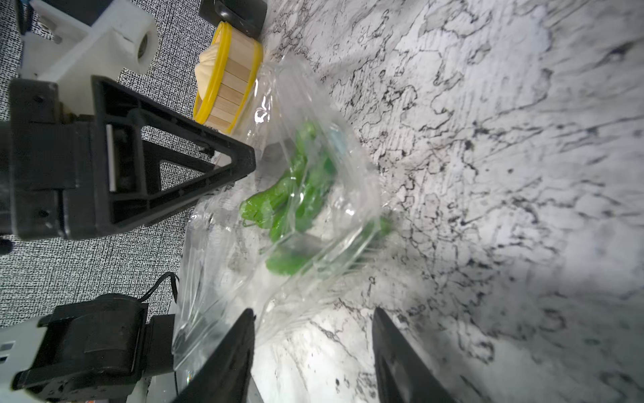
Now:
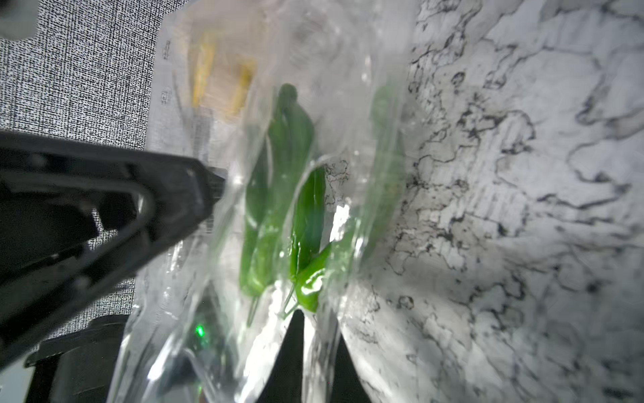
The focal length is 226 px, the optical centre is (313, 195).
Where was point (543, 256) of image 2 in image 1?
[422, 159]
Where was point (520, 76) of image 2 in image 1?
[410, 66]
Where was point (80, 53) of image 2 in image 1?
hidden
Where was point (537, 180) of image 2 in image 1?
[418, 120]
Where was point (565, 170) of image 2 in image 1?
[429, 111]
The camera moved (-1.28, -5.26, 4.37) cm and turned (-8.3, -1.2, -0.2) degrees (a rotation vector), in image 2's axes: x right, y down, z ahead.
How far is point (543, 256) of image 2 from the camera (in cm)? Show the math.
Match in image 1: (422, 159)
Lens distortion: small
Without the rotation = (422, 159) rotated by (8.3, 1.2, 0.2) degrees = (432, 124)
Disparity in y = 124 - 256 = -132 px
Pixels from centre = 124 - 195 = -71 px
Depth = (focal length * move down - pixels from centre * move ahead) / disparity = (226 * (-5.26) - (-71) * 4.37) / (-132) = (-1188.76 - (-310.27)) / (-132) = -878.49 / (-132) = 6.7 cm
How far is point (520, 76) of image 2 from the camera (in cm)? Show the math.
Match in image 1: (410, 66)
Lens distortion: small, but non-square pixels can throw off triangulation
Depth by eye ≈ 8.3 cm
